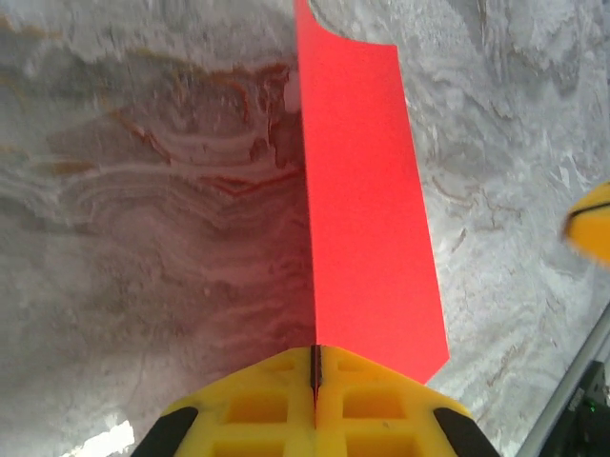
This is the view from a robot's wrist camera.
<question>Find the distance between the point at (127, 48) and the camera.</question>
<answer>about 11.3 centimetres</answer>
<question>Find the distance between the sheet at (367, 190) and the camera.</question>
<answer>about 18.3 centimetres</answer>
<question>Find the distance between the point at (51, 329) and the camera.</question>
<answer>about 10.0 centimetres</answer>
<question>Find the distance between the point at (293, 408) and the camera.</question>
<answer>about 6.2 centimetres</answer>
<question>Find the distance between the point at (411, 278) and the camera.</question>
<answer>about 20.6 centimetres</answer>
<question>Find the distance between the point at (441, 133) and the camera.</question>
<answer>about 23.2 centimetres</answer>
